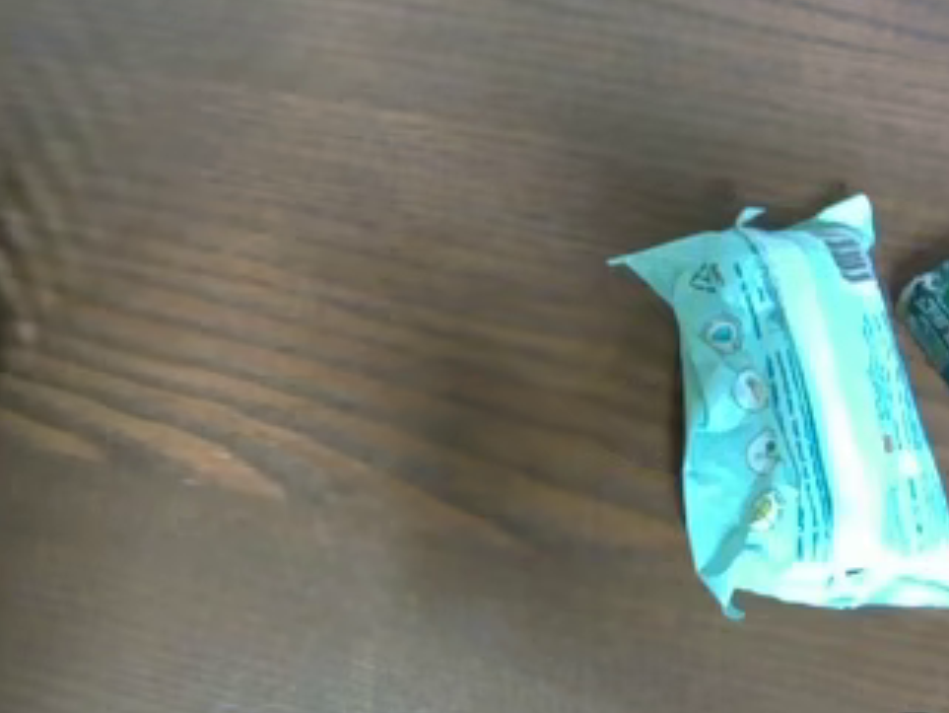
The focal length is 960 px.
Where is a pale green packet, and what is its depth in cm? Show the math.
Position in the image: (820, 525)
Edges: (739, 222), (840, 608)
Size in pixels = √((840 - 739)² + (608 - 222)²) = 399 px
True size ≈ 11.0 cm
Depth = focal length · true size / size in pixels = 960 · 11.0 / 399 = 26.5 cm
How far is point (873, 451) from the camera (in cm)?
25.3
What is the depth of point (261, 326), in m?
0.317
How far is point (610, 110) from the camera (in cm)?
32.8
